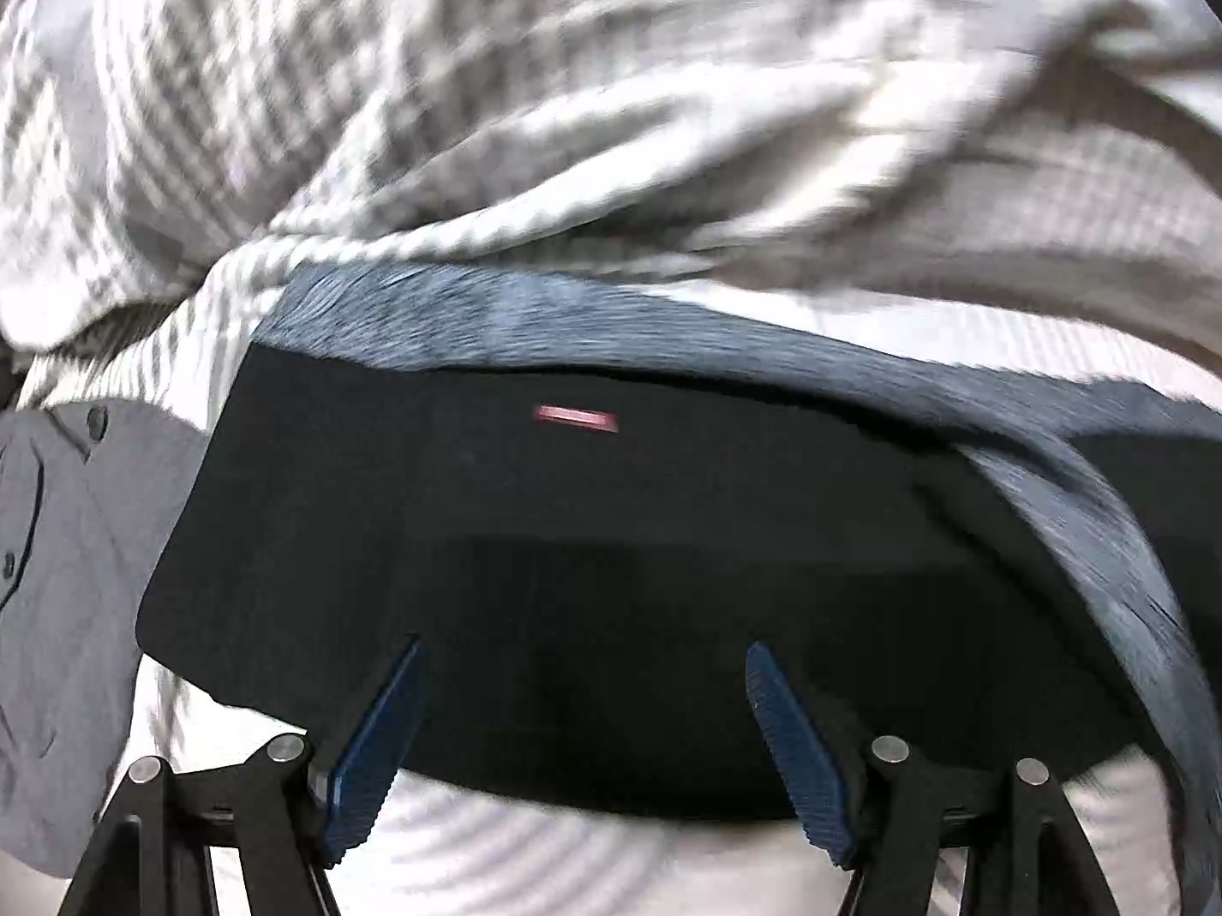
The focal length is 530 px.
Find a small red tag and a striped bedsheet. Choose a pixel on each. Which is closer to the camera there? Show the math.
Small red tag: at (574, 420), depth ≈ 18.0 cm
Striped bedsheet: at (327, 86), depth ≈ 14.0 cm
Depths: 14.0 < 18.0
Closer: striped bedsheet
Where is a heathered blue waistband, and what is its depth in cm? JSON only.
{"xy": [547, 318], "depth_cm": 19.1}
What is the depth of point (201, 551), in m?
0.165
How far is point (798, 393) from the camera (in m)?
0.181
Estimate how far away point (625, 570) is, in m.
0.163
